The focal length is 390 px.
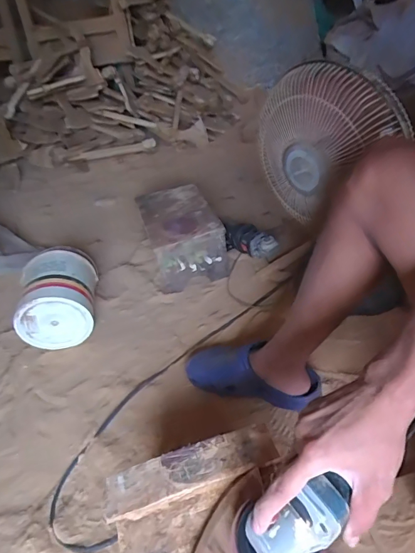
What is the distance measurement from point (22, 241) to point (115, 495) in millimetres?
972

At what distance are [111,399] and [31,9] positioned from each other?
4.343 ft

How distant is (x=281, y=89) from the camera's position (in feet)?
2.434

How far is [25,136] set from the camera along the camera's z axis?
1512 mm

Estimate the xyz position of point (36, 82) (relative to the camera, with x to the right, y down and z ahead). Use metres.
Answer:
(-0.605, -0.687, 1.381)

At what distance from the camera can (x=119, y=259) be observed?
1.239 m

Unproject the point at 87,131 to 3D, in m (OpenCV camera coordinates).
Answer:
(-0.488, -0.590, 1.585)

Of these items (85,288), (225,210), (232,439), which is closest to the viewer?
(232,439)

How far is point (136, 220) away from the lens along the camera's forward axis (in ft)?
4.676

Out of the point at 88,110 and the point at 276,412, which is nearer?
the point at 276,412

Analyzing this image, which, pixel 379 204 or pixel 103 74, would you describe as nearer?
pixel 379 204

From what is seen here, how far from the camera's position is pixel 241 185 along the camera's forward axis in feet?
5.194

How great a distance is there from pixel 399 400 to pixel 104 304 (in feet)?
2.838

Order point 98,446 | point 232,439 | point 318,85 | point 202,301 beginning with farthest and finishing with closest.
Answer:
point 202,301 → point 98,446 → point 318,85 → point 232,439

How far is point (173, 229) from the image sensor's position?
3.441 ft

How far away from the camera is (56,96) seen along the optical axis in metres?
1.495

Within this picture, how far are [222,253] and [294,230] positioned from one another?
1.053 feet

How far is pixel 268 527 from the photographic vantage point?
35.5 centimetres

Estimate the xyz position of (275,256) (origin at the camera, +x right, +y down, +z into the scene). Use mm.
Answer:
(199, -60, 1143)

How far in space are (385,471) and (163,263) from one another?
76.7cm

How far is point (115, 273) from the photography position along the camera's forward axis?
1200 millimetres

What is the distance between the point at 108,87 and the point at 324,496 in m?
1.635
